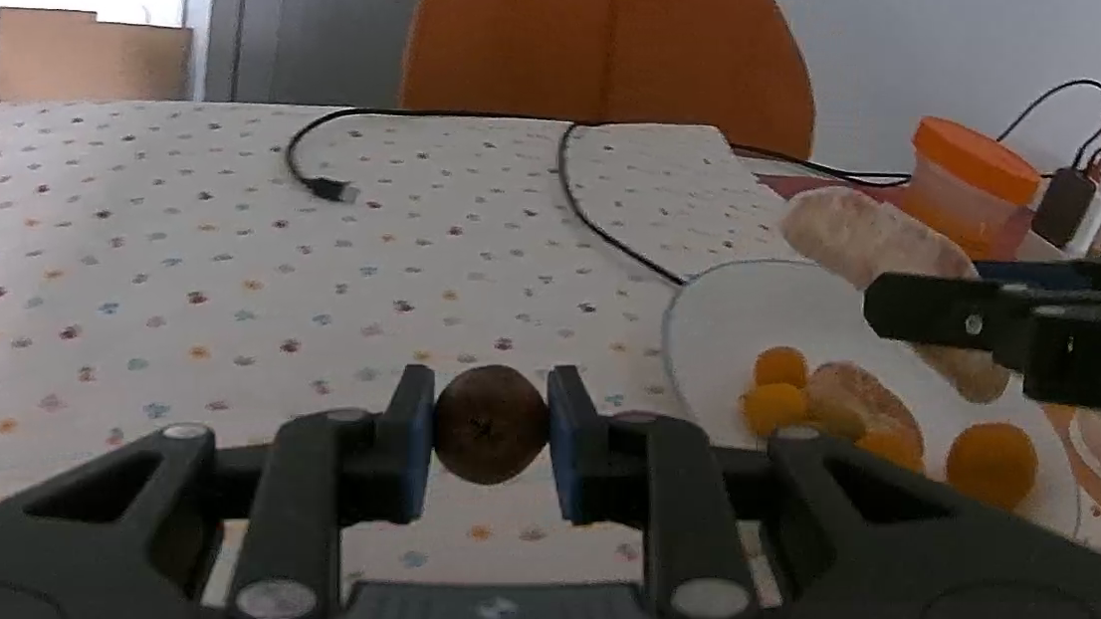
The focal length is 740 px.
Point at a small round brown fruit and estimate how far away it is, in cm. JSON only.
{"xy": [489, 421], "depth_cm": 12.6}
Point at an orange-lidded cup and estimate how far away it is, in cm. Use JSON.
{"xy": [970, 183], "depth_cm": 41.5}
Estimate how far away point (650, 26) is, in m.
0.78
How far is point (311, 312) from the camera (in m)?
0.30
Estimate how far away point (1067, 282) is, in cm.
17.4
